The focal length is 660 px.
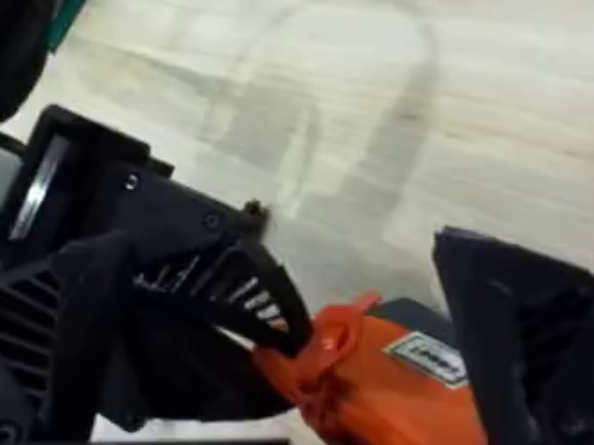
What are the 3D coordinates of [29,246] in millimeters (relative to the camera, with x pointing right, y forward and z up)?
(-95, 231, -9)

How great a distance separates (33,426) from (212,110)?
36.2cm

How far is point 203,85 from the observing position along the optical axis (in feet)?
1.55

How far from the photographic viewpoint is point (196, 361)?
23.9 centimetres

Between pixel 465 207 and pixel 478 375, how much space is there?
0.589 feet

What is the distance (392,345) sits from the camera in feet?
0.84

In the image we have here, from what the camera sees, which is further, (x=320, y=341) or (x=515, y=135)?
(x=515, y=135)

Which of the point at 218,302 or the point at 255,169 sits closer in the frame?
the point at 218,302

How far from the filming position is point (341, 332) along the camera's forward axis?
24.2cm

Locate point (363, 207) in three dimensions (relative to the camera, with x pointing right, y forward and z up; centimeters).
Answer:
(3.5, 35.0, 0.8)

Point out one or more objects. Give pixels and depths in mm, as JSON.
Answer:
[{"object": "bag", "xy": [372, 397], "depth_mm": 214}]

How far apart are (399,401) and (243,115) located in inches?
10.40

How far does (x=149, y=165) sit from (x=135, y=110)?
27.0cm

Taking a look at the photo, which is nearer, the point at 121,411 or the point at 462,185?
the point at 121,411

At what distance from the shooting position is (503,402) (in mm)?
129

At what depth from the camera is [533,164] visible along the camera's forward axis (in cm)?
29.5

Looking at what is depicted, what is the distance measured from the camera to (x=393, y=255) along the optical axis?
33.0 cm

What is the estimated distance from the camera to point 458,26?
0.34m
